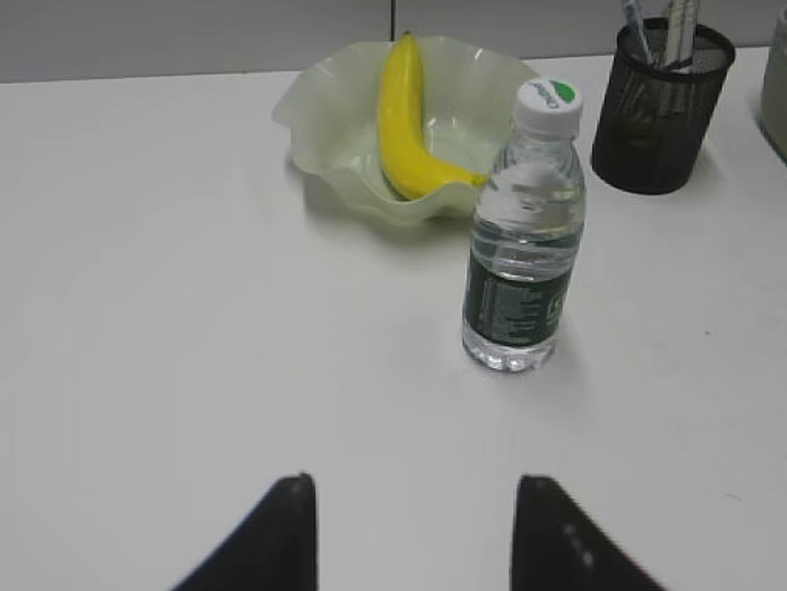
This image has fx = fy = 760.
**Question:** If a depth image from this camera shows near things brighter, would the bottle at <528, 223> appear darker than the banana?
A) yes B) no
**Answer:** B)

**Question:** Would the banana need a longer hook than the bottle at <528, 223> to pull it in to the camera?
A) yes B) no
**Answer:** A)

